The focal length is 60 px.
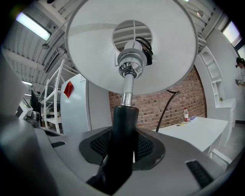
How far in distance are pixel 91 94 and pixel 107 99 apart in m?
0.381

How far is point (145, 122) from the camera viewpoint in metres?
0.858

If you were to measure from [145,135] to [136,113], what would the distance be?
0.035 metres

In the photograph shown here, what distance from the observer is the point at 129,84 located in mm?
98

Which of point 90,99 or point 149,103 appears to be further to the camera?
point 149,103

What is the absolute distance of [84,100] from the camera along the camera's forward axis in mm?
444

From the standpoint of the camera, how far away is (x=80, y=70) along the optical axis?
0.380 feet

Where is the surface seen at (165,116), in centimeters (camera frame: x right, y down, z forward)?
(69.5, 30.7, 80.6)

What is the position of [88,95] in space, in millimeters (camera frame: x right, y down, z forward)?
(-320, -22, 488)

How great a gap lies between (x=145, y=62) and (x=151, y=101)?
905 millimetres

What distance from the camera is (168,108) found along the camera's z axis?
81.6cm

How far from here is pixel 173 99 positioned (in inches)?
32.28

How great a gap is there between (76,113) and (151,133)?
610mm

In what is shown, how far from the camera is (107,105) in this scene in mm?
877

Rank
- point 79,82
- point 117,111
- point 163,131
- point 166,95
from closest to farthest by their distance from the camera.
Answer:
point 117,111
point 79,82
point 163,131
point 166,95

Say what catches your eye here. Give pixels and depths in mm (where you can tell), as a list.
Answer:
- lamp (124, 123): 77 mm
- small bottle (185, 113)

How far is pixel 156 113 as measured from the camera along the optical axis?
0.846 metres
